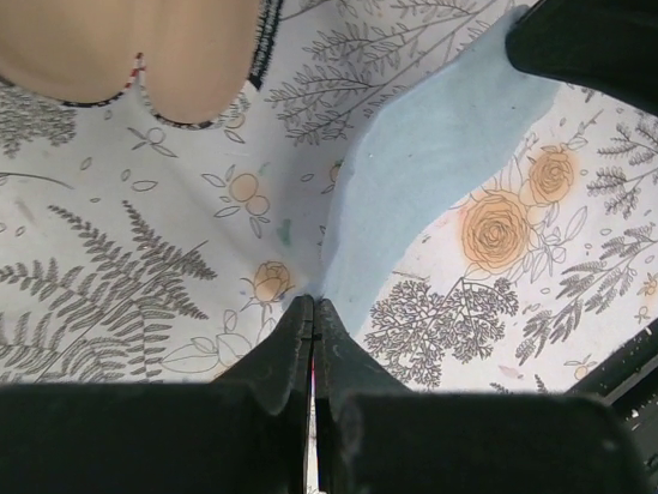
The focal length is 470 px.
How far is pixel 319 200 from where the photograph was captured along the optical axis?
21.2cm

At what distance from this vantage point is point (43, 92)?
0.15 meters

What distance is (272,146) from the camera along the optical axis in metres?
0.20

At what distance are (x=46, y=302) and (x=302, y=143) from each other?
0.13 meters

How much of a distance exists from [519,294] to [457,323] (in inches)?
1.51

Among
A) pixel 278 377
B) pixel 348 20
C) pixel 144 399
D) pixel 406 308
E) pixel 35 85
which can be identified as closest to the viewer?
pixel 144 399

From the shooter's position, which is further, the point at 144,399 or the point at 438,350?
the point at 438,350

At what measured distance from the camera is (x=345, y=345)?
0.337ft

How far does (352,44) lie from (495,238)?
0.386 feet

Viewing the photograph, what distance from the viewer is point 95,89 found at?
0.17 m

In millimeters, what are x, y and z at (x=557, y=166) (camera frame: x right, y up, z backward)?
(118, 42, -243)

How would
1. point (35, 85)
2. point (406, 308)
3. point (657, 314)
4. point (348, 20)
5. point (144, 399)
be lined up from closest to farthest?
point (144, 399) → point (35, 85) → point (348, 20) → point (406, 308) → point (657, 314)

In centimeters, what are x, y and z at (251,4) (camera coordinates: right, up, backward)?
(-2.4, 7.5, -14.3)

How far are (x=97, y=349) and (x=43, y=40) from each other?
122 mm

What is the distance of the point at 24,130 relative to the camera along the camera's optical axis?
177mm

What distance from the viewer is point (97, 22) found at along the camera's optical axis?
0.18 metres

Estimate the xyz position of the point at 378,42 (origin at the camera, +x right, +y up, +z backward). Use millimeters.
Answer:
(22, 91, -208)

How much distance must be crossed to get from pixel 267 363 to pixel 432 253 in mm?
155

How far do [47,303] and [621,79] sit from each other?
217 mm

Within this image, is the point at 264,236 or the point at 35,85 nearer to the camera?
the point at 35,85

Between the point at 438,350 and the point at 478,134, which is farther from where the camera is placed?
the point at 438,350

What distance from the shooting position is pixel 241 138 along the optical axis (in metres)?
0.20

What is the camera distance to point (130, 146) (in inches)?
7.39
